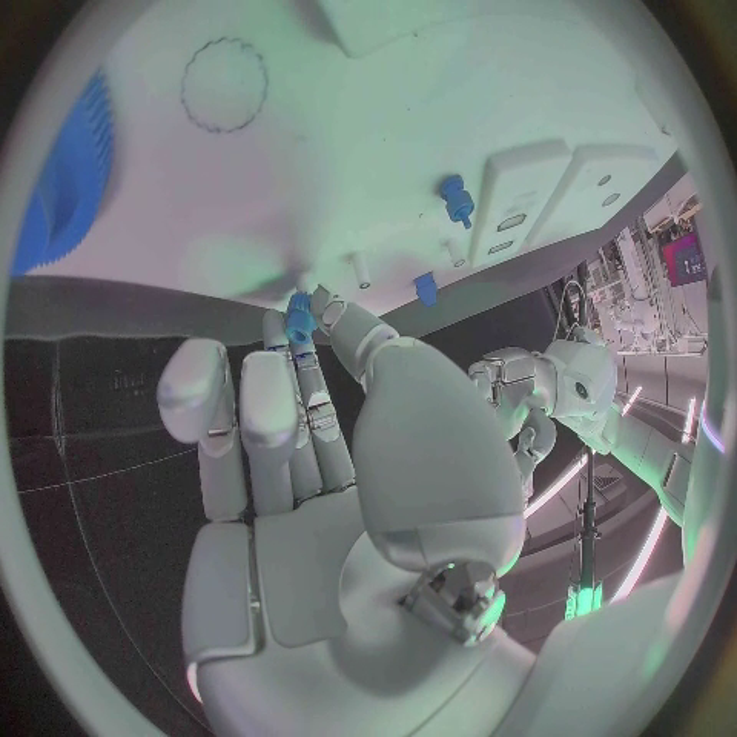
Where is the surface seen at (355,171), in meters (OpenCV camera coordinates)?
(-0.003, -0.066, 0.073)

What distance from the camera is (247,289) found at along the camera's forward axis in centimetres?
12.5

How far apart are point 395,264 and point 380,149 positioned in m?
0.101

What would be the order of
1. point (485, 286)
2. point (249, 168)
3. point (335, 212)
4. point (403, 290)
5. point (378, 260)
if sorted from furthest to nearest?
point (485, 286), point (403, 290), point (378, 260), point (335, 212), point (249, 168)

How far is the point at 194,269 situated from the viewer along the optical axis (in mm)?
84

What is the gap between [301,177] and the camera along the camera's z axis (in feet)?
0.221

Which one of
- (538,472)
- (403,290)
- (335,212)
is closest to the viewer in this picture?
(335,212)

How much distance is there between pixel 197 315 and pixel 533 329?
85.4 cm

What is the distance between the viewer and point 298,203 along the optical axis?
79 mm

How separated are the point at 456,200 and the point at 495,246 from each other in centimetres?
9.8

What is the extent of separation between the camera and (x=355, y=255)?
0.134m

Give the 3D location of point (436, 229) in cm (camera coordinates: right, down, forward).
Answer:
(5.4, -7.9, 13.0)

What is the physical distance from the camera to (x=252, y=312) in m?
0.158

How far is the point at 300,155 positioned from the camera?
58 mm

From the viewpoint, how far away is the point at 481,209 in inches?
4.33

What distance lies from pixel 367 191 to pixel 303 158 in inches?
1.42

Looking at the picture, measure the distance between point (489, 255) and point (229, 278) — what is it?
8.61 inches

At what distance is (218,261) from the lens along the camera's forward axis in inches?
3.52

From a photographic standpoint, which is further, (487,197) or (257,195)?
(487,197)

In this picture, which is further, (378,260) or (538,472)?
(538,472)

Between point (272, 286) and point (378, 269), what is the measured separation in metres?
0.085

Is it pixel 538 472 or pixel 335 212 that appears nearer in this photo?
pixel 335 212

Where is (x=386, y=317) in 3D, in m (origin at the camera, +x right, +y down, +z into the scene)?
(0.036, -0.059, 0.300)
